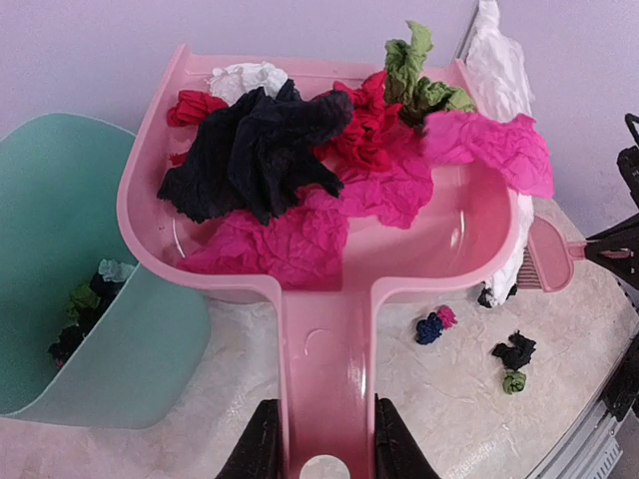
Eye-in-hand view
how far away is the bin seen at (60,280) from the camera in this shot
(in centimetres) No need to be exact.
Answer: roughly 34 cm
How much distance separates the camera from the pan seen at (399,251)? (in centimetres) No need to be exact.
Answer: roughly 13 cm
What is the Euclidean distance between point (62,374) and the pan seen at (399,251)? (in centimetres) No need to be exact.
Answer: roughly 17 cm
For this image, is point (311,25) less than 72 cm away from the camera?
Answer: yep
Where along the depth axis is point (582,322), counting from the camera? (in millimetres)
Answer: roughly 483 mm
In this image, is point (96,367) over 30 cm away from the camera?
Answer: nope
